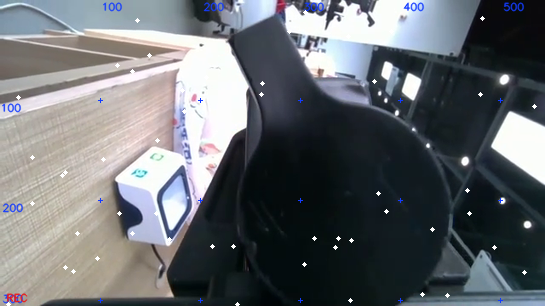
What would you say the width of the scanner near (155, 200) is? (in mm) 109 mm
